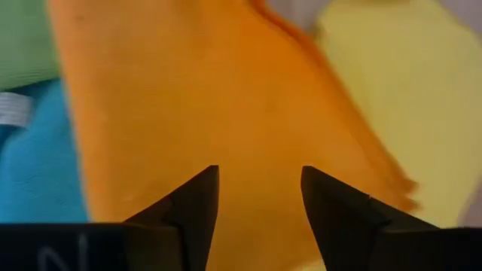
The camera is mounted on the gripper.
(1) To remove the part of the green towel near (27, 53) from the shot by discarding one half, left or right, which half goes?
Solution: Left
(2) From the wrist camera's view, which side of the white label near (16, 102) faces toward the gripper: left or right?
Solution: Right
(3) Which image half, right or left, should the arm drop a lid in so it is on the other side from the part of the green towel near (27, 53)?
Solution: Right
